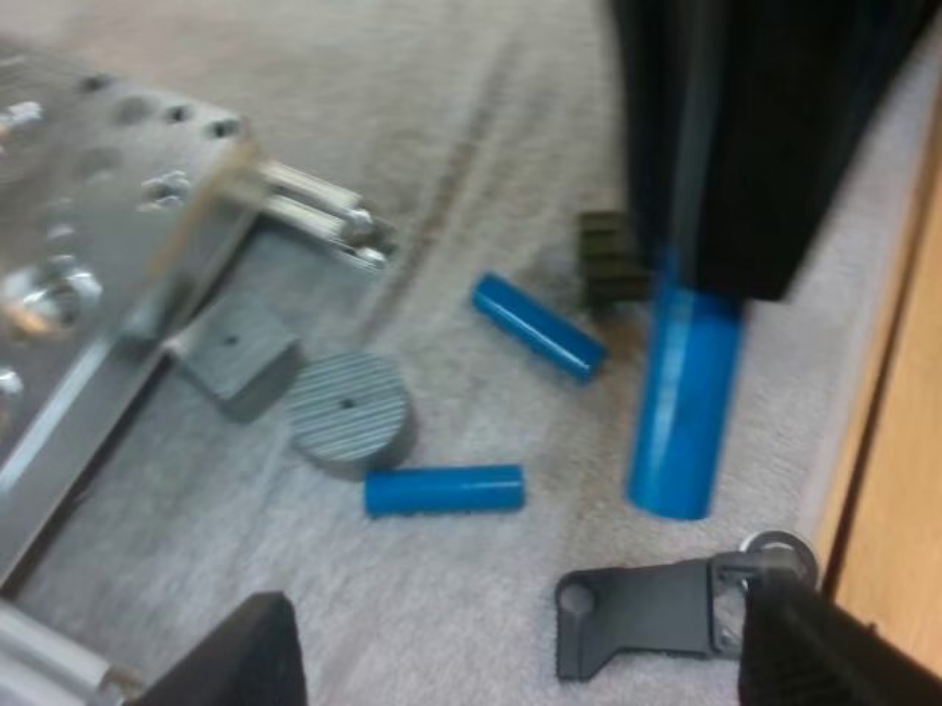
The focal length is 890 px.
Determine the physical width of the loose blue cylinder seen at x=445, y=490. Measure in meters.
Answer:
The loose blue cylinder seen at x=445, y=490: about 0.018 meters.
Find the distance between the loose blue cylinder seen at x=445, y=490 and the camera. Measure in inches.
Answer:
Roughly 14.1 inches.
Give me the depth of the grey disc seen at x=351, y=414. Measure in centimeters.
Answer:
About 36.1 centimeters from the camera.
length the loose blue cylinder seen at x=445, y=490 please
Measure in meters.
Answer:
Approximately 0.064 meters.
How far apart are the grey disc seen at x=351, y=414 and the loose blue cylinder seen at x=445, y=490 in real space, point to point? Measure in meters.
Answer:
Best guess: 0.049 meters.
